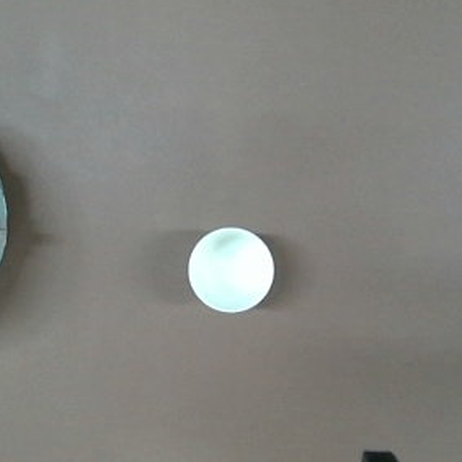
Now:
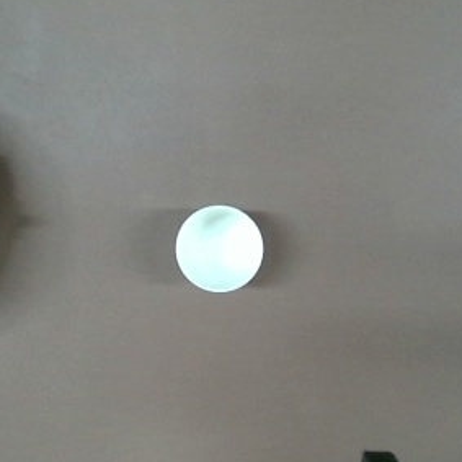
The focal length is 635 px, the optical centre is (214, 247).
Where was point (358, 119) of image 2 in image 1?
[367, 148]
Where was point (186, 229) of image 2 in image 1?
[199, 250]
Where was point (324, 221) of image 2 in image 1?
[331, 245]
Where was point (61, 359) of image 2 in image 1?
[69, 375]
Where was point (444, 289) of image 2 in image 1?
[448, 315]
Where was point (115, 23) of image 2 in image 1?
[133, 49]
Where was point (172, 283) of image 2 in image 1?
[182, 302]
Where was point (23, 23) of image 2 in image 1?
[44, 46]
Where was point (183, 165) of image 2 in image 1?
[196, 188]
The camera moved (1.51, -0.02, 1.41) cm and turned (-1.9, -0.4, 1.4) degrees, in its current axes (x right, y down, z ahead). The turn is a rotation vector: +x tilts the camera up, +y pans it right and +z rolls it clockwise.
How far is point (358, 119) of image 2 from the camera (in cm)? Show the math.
Same point in image 1: (367, 148)
Lens distortion: small
Corrected for the turn = (367, 148) rotated by (1.9, 0.4, -1.4) degrees = (370, 122)
Shift in x = 370 - 358 = 12 px
Pixels from centre = 370 - 214 = 156 px
Depth = (focal length × move right - pixels from centre × move ahead) / shift = (635 × 1.51 - 156 × 1.41) / 12 = (958.85 - 219.96) / 12 = 738.89 / 12 = 61.6 cm
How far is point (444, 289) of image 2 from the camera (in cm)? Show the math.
Same point in image 1: (448, 315)
Lens distortion: small
Corrected for the turn = (448, 315) rotated by (1.9, 0.4, -1.4) degrees = (454, 288)
Shift in x = 454 - 444 = 10 px
Pixels from centre = 454 - 214 = 240 px
Depth = (focal length × move right - pixels from centre × move ahead) / shift = (635 × 1.51 - 240 × 1.41) / 10 = (958.85 - 338.4) / 10 = 620.45 / 10 = 62.0 cm
